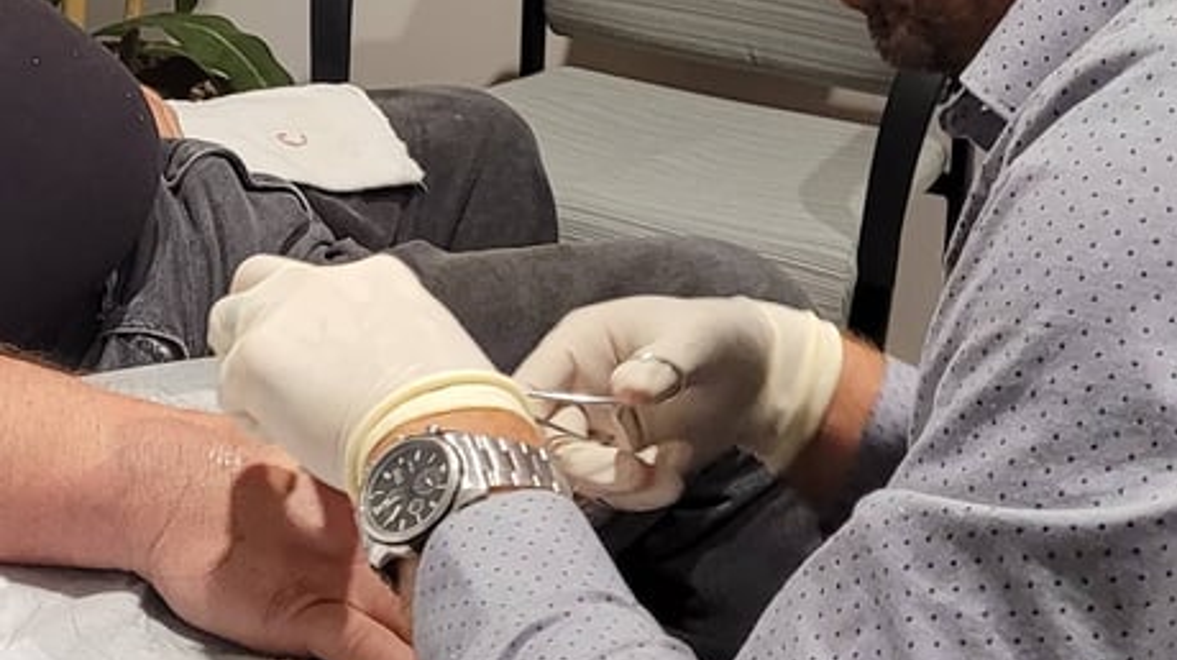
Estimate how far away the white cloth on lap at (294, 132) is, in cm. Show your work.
Endpoints: (166, 105), (422, 179)
True size ≈ 22.8 cm
Apparent size = sqrt((422 - 166)^2 + (179 - 105)^2) = 266 px
Focal length ≈ 1890 px
Depth = focal length * true size / apparent size = 1890 * 22.8 / 266 = 162.0 cm
